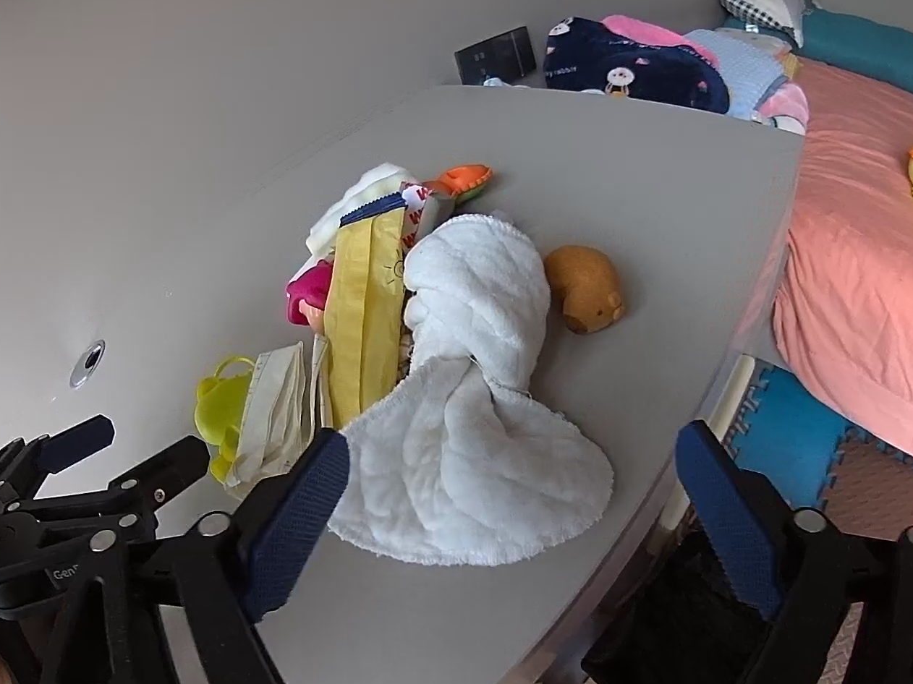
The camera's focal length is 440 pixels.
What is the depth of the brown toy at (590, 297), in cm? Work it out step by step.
Actual span ≈ 4.5 cm
Edges: (568, 245), (604, 329)
Apparent span = sqrt((604 - 568)^2 + (329 - 245)^2) = 91 px
Depth = focal length * actual span / apparent span = 440 * 4.5 / 91 = 21.8 cm
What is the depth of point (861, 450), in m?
0.75
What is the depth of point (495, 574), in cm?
14.5
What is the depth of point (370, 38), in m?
0.47
